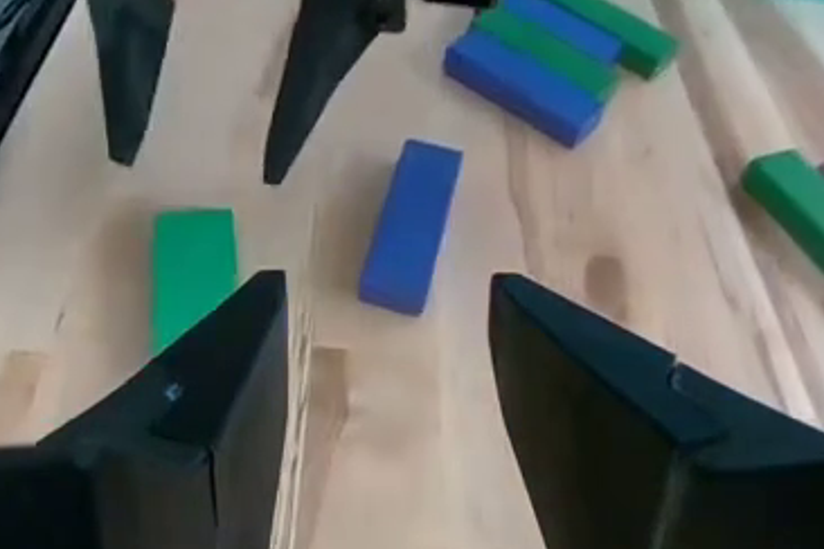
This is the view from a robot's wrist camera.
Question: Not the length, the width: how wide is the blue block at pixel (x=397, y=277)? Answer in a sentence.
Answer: The width across the blue block at pixel (x=397, y=277) works out to 2.4 centimetres.

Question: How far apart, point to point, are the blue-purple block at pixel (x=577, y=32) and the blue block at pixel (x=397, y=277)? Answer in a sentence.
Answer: From the blue-purple block at pixel (x=577, y=32) to the blue block at pixel (x=397, y=277) it is 18.5 centimetres.

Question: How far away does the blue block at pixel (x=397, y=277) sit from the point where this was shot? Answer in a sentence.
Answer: The camera sees the blue block at pixel (x=397, y=277) at a depth of 25.9 centimetres.

